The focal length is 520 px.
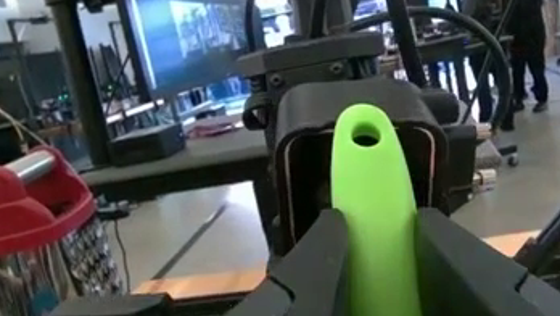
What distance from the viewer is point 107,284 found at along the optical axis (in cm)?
51.8

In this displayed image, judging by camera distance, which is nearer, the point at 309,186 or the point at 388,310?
the point at 388,310

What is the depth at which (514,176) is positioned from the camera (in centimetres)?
321.2

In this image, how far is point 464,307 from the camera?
0.071 m

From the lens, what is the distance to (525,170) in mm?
3261

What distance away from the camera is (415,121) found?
147 millimetres

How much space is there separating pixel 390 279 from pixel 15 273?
42.7 cm

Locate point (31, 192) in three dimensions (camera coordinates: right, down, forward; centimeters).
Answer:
(-21.8, 3.0, 48.2)

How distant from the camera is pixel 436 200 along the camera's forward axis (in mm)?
157

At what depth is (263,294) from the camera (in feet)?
0.234

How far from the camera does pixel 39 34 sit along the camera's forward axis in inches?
205.00

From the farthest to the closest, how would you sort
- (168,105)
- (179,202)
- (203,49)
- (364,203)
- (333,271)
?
1. (179,202)
2. (203,49)
3. (168,105)
4. (364,203)
5. (333,271)

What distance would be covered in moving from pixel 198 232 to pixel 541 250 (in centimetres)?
312.1

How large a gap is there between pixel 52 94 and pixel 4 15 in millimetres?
1156

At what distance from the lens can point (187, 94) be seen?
39.02 inches

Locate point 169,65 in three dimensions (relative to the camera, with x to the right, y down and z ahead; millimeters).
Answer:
(-192, -164, 934)

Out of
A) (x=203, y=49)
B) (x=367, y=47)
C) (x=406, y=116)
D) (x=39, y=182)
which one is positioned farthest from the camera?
(x=203, y=49)

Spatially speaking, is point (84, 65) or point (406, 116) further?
point (84, 65)

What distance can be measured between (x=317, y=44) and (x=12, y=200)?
0.326 metres

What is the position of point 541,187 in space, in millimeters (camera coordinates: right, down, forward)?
(1522, 174, 2905)

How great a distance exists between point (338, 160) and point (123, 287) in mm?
485

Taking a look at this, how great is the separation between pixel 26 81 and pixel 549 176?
13.426 ft

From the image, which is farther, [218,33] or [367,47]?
[218,33]
